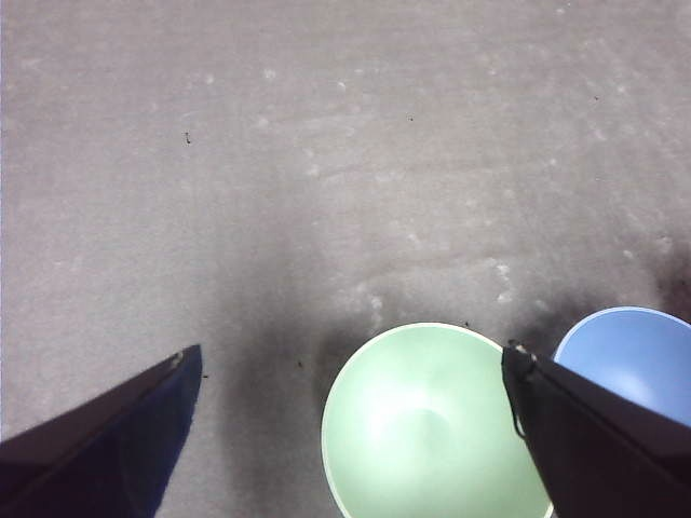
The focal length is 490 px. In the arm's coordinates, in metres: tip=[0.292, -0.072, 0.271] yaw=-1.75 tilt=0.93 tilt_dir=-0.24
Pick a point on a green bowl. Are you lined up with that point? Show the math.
Green bowl: pixel (421, 442)
Going straight down, the gripper lands at: (331, 480)
Offset right in the picture ≈ 0.069 m
Offset up in the picture ≈ 0.035 m
Picture right, in the arm's axes = (cos(yaw), sin(yaw)) = (cos(-1.75), sin(-1.75)) = (-0.178, -0.984)
Picture up, in the arm's axes = (-sin(yaw), cos(yaw)) = (0.984, -0.178)
Move = offset right · picture right + offset up · picture up = 0.069 · (-0.178, -0.984) + 0.035 · (0.984, -0.178) = (0.022, -0.074) m
New position = tip + move = (0.292, -0.072) + (0.022, -0.074) = (0.314, -0.146) m
Distance to move = √(0.022² + (-0.074)²) = 0.077 m
Lined up (within 0.02 m)? 0.077 ≥ 0.02, so no
